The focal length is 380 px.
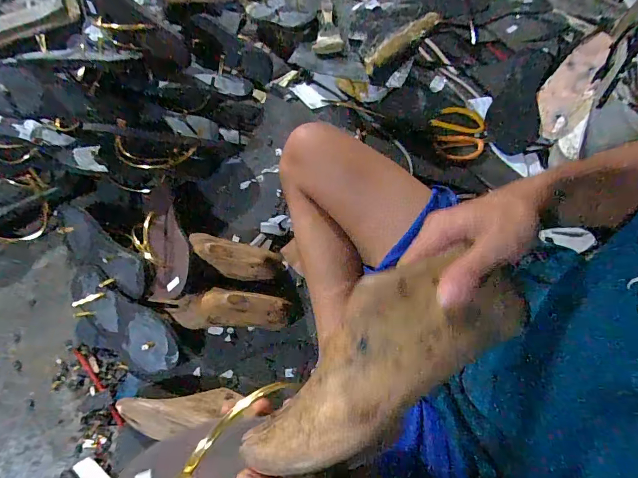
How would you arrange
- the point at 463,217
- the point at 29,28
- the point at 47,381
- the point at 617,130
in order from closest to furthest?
the point at 463,217 < the point at 617,130 < the point at 47,381 < the point at 29,28

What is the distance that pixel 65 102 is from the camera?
620 millimetres

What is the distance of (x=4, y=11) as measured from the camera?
33.93 inches

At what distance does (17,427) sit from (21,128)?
0.490m

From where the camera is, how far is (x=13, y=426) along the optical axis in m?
0.586

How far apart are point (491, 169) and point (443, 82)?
0.688ft

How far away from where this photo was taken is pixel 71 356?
24.46 inches

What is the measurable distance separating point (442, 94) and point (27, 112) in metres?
0.751

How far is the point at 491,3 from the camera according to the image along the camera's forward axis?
87.5cm

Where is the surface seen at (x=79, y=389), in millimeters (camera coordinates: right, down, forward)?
(-383, 241, 608)

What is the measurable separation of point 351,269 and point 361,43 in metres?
0.445

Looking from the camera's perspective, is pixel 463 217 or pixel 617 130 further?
pixel 617 130

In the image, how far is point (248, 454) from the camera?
280mm

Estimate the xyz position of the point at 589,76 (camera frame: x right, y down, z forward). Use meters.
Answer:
(0.522, -0.314, 0.733)

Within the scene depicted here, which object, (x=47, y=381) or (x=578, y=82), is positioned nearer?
(x=47, y=381)

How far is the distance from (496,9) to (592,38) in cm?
21.2

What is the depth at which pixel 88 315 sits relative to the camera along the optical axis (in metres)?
0.615

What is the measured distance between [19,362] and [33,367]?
0.024 meters

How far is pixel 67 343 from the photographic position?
2.065ft

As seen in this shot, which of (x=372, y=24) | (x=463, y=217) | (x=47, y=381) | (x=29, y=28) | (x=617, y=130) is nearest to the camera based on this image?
(x=463, y=217)

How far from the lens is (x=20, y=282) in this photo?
2.181 ft

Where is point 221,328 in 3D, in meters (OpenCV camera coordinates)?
(-0.158, 0.144, 0.616)

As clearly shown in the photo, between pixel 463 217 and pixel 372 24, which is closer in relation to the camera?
pixel 463 217
